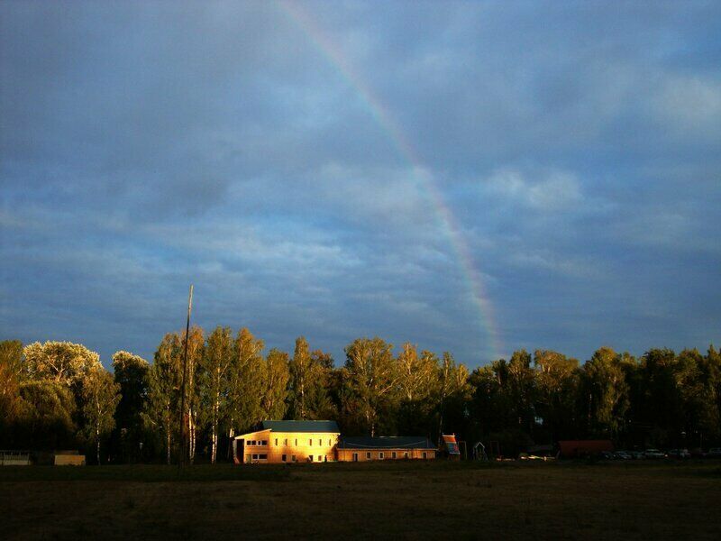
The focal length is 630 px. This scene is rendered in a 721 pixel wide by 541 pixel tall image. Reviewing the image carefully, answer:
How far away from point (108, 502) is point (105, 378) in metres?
55.8

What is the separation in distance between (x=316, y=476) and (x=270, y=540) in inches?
1243

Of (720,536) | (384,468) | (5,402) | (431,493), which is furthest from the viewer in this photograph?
(5,402)

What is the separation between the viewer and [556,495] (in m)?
28.4

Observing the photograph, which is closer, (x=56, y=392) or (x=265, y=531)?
(x=265, y=531)

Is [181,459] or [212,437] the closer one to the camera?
[181,459]

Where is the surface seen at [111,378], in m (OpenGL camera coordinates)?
(-30.51, -13.18, -77.69)

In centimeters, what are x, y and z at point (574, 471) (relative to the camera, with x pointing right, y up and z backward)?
(1735, -1625, -5144)

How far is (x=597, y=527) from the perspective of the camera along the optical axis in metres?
17.7

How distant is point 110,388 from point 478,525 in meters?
67.6

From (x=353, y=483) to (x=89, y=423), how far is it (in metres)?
49.9

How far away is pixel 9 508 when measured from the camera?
23.1 meters

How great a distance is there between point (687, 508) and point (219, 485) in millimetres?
24677

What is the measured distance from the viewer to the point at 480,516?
2047 cm

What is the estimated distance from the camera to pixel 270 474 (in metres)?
47.1

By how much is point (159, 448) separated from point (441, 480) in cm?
4164

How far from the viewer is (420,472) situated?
168 feet

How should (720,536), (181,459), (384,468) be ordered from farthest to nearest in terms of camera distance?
(384,468) → (181,459) → (720,536)

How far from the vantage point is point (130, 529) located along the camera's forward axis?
1755 centimetres

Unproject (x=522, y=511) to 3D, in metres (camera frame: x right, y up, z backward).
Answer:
(5.53, -8.24, -21.69)

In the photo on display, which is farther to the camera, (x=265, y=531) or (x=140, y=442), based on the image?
(x=140, y=442)

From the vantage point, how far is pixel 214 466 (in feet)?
197

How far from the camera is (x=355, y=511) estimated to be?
21875mm
